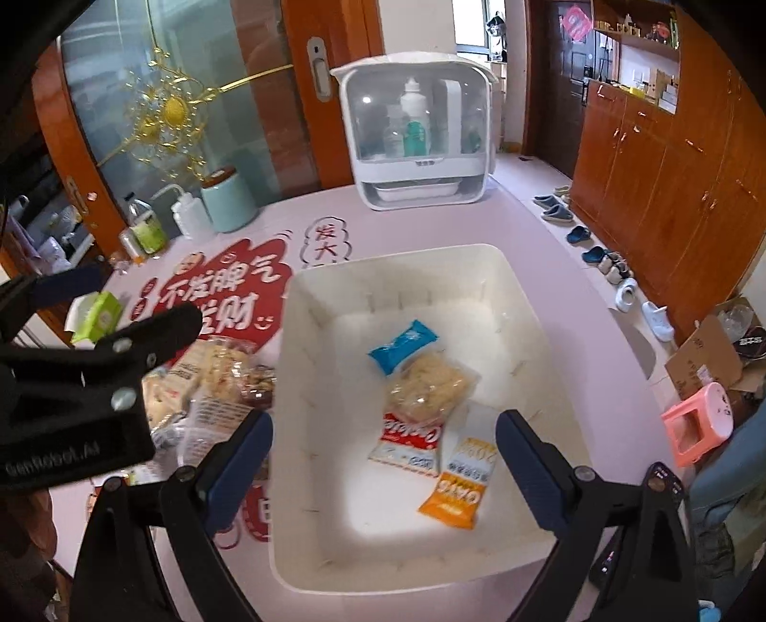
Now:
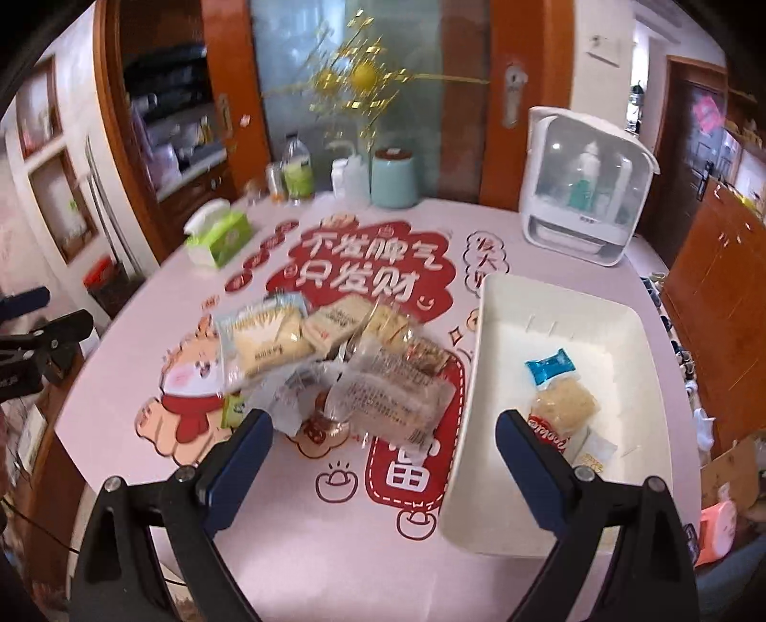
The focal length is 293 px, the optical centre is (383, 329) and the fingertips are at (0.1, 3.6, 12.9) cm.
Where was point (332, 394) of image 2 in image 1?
[178, 455]
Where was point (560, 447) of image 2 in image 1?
[429, 440]
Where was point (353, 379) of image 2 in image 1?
[188, 436]
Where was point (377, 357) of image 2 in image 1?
[201, 408]
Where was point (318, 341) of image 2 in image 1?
[171, 402]
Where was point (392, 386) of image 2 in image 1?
[219, 433]
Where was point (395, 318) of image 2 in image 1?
[228, 354]
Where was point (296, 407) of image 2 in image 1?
[160, 474]
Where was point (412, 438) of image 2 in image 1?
[261, 475]
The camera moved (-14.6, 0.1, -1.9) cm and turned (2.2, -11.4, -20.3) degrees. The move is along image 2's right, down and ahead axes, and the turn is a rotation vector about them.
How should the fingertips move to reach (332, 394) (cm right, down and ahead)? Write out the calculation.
Match in image 1: (178, 455)
Lens distortion: too large to triangulate
Depth ≈ 28.4 cm
Right of the camera ≈ -5.1 cm
Down from the camera ≈ 6.5 cm
Offset = (right, down, depth) - fingertips = (-5.1, 6.5, 28.4) - (0.1, 3.6, 12.9) = (-5.2, 2.9, 15.5) cm
Would the fingertips close on that exact spot? no
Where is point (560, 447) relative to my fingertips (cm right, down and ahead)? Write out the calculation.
Match in image 1: (429, 440)
Lens distortion: too large to triangulate
Depth ≈ 26.8 cm
Right of the camera ≈ 19.9 cm
Down from the camera ≈ 13.3 cm
Offset = (right, down, depth) - fingertips = (19.9, 13.3, 26.8) - (0.1, 3.6, 12.9) = (19.8, 9.7, 13.9) cm
Would the fingertips close on that exact spot? no
